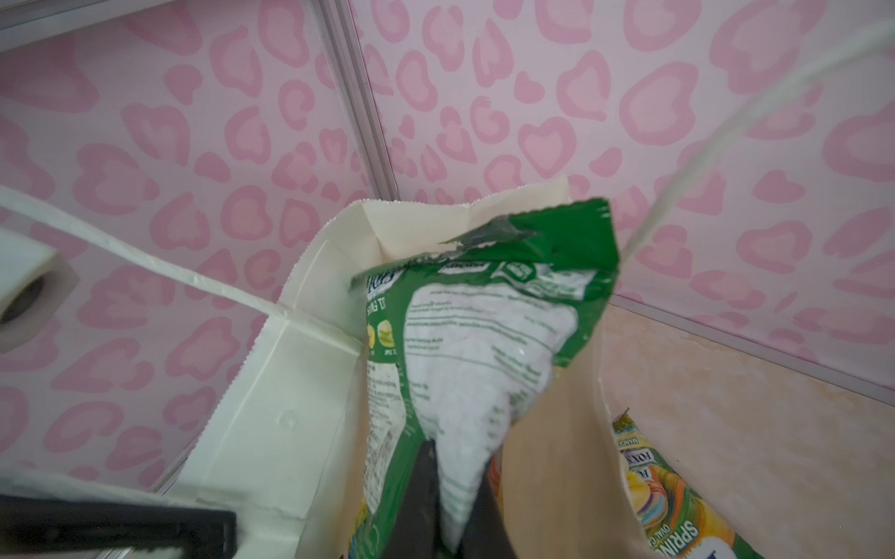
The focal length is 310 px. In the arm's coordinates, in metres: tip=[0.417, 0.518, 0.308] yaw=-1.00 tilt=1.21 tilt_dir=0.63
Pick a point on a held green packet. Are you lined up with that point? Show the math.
Held green packet: at (484, 348)
Going straight down, the gripper lands at: (441, 459)
Gap right in the picture ≈ 0.015 m
Gap up in the picture ≈ 0.014 m
Picture right, in the arm's axes = (cos(yaw), sin(yaw)) = (cos(-1.00), sin(-1.00)) = (0.540, -0.841)
Picture up, in the arm's axes = (-sin(yaw), cos(yaw)) = (0.841, 0.540)
Move = gap right × picture right + gap up × picture up = 0.015 × (0.540, -0.841) + 0.014 × (0.841, 0.540) = (0.020, -0.005) m
Target = tip + move = (0.417, 0.518) + (0.020, -0.005) = (0.437, 0.513) m
Distance to move = √(0.020² + (-0.005)²) = 0.021 m
Lined up (within 0.02 m)? 0.021 ≥ 0.02, so no
